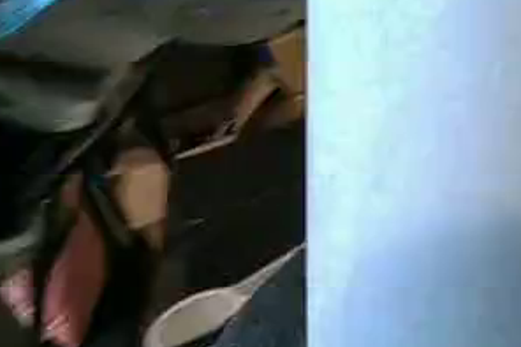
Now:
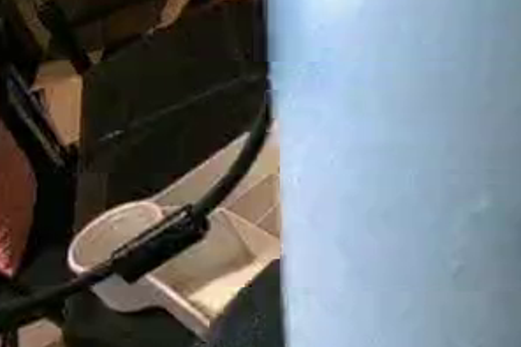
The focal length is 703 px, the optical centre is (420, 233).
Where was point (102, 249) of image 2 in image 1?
[185, 331]
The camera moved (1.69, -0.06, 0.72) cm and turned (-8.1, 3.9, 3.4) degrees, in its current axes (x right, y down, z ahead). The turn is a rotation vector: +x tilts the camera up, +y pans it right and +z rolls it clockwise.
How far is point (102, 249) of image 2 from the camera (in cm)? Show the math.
Same point in image 1: (185, 331)
Lens distortion: small
Without the rotation = (185, 331) rotated by (8.1, -3.9, -3.4) degrees = (137, 248)
Parallax in x = 137 - 102 = 35 px
Pixels from centre = 137 - 420 = -283 px
Depth = (focal length × move right - pixels from centre × move ahead) / parallax = (703 × 1.69 - (-283) × 0.72) / 35 = (1188.07 - (-203.76)) / 35 = 1391.83 / 35 = 39.8 cm
